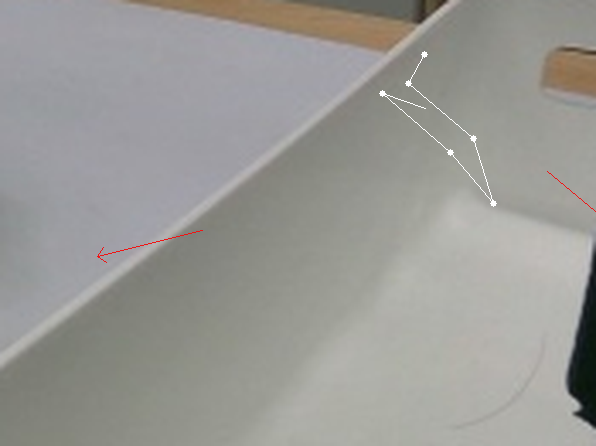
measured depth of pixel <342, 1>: 1.67 m
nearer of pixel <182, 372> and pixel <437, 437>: pixel <182, 372>
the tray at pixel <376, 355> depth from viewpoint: 0.26 m
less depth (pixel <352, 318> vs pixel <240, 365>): pixel <240, 365>
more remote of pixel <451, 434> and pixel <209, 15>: pixel <209, 15>
